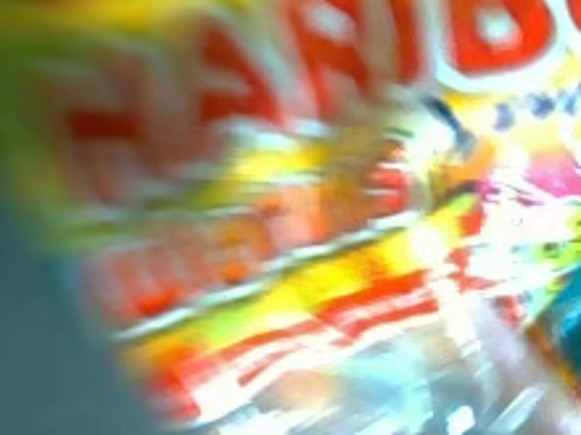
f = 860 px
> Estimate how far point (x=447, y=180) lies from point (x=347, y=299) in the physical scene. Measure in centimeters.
Estimated: 2.5 cm.
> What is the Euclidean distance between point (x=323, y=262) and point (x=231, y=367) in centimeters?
The distance is about 2.2 cm.
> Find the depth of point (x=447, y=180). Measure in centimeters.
It's about 13.5 cm away.
